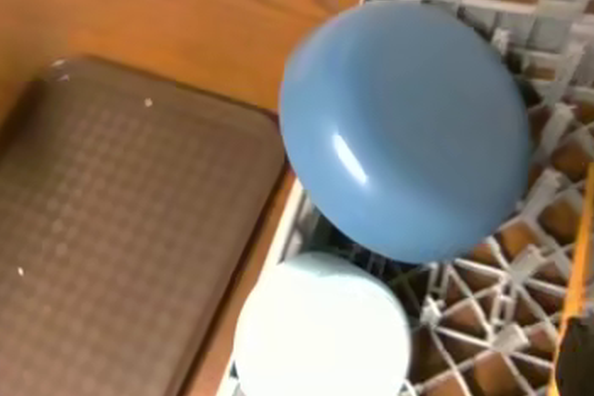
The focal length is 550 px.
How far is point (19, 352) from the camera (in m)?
0.48
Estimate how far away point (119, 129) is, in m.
0.55
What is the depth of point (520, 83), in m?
0.48
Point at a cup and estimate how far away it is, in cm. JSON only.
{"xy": [322, 344], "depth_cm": 32.7}
